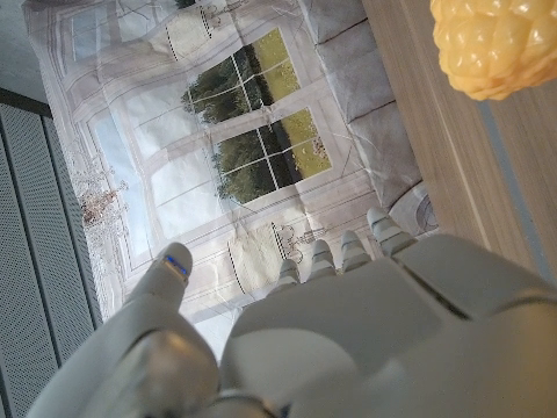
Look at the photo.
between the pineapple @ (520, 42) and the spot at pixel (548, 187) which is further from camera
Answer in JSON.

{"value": "spot at pixel (548, 187)"}

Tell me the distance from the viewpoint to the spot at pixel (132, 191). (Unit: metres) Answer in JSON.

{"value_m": 0.661}

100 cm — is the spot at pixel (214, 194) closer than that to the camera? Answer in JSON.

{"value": true}

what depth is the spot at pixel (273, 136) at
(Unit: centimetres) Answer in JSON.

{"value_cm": 58.6}

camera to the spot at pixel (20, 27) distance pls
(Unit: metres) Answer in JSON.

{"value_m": 1.081}

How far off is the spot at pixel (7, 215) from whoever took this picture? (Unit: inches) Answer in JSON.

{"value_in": 45.2}

